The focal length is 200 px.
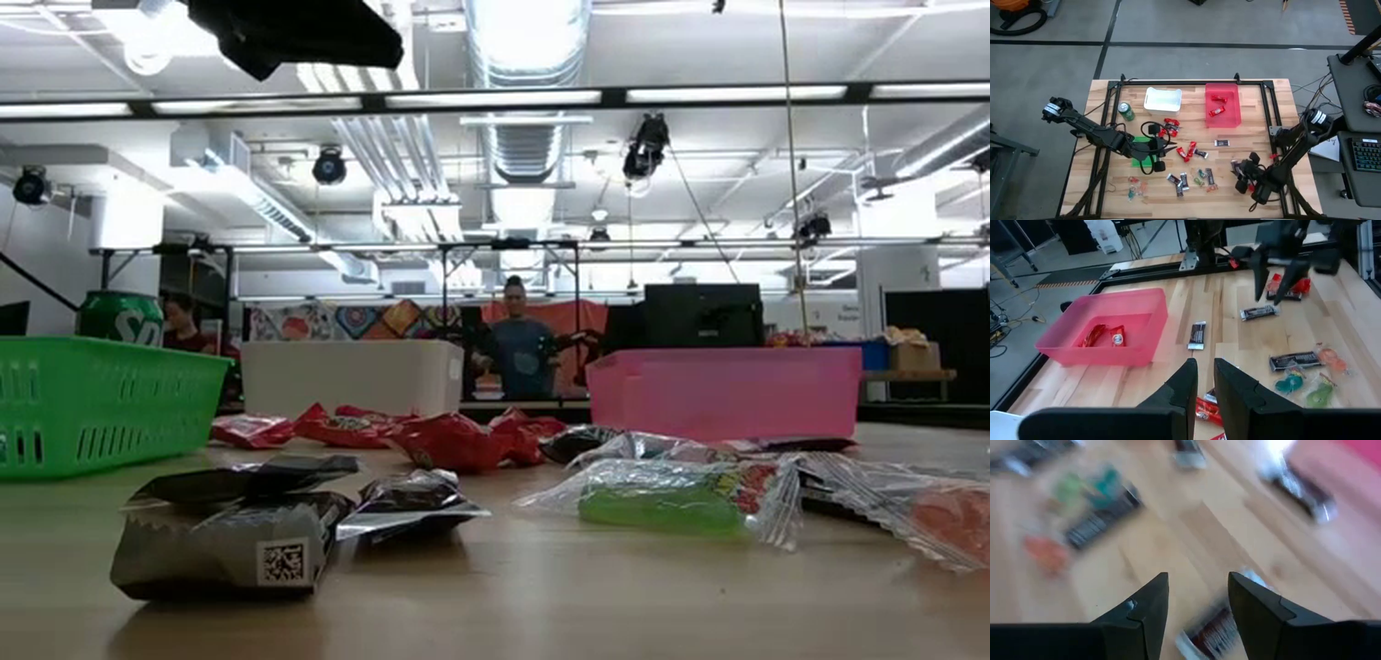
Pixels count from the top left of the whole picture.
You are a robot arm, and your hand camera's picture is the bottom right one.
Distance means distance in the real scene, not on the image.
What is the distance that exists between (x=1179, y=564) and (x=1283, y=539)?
0.091 meters

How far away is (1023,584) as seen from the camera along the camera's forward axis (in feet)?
0.544

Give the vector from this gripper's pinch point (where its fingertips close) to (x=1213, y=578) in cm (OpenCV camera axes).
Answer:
(1.3, 0.6, 4.9)

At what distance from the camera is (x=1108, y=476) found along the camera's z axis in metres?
0.211

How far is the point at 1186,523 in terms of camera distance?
18.2cm

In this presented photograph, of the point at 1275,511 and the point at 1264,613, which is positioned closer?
the point at 1264,613

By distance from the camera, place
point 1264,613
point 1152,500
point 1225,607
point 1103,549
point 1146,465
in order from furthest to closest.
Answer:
point 1146,465 > point 1152,500 > point 1103,549 > point 1225,607 > point 1264,613

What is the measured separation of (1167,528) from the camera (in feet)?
0.594

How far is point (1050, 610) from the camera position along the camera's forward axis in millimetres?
155

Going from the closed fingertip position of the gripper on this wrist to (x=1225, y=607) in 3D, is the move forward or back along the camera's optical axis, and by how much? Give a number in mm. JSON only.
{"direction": "forward", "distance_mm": 38}

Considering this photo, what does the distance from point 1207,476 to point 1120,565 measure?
12.4cm

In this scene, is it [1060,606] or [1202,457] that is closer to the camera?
[1060,606]

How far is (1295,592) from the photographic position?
149mm

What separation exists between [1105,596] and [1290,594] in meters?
0.143

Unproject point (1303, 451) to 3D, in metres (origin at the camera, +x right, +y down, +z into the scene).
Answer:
(0.129, -0.105, 0.213)

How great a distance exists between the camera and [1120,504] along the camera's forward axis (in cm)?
18.6

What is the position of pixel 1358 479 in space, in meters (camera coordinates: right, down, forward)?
(0.170, -0.067, 0.192)

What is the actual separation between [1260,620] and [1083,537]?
0.521 feet

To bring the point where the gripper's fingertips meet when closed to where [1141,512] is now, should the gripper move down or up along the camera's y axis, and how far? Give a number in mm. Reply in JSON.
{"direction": "up", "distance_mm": 52}

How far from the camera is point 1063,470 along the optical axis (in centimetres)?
22.3

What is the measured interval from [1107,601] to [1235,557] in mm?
109

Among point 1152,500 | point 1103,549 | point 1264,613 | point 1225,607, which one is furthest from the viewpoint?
point 1152,500

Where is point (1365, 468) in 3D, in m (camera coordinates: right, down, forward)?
(0.181, -0.079, 0.197)

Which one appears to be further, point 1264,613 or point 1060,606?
point 1060,606

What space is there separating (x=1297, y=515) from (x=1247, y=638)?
0.140m

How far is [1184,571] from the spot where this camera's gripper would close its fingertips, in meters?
0.054

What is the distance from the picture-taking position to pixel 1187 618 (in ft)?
0.480
